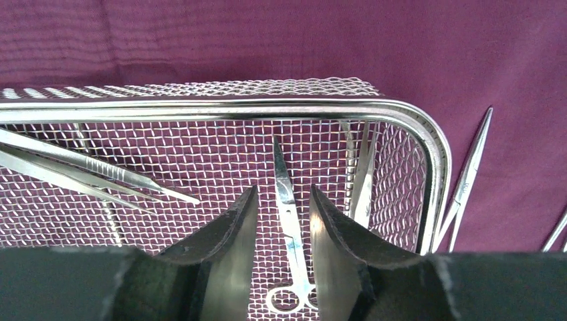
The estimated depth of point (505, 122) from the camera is 15.1 cm.
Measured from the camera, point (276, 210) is 17.7 cm away.
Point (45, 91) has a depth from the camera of 13.1 cm.
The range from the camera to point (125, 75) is 14.5 cm.
